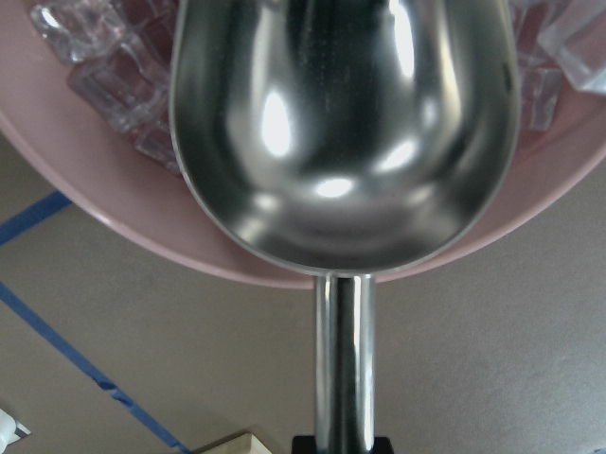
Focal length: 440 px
Relative to the camera, point 189,224 sits at a depth of 152 millimetres.
Point 135,345 sits 287 millimetres from the camera.
Point 436,168 is at a depth of 131 millimetres.
Comparing how far point 151,147 and point 416,165 are from the camera, the farther is point 151,147.
Straight-line distance, point 192,33 to point 436,168: 82 millimetres.
